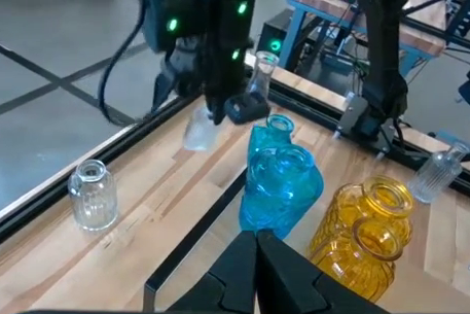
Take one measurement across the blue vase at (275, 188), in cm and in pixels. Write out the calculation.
True size: about 6.5 cm
Opposite edges: (246, 182), (317, 198)
Size in the image = sqrt((317 - 246)^2 + (198 - 182)^2) = 73 px
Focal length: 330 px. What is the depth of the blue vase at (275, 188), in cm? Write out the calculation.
Distance = focal length * true size / size in the image = 330 * 6.5 / 73 = 29.4 cm
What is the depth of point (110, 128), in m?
1.919
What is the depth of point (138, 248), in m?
0.470
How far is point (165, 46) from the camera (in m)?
0.365
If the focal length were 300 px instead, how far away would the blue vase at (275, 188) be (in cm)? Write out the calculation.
Distance = focal length * true size / size in the image = 300 * 6.5 / 73 = 26.7 cm
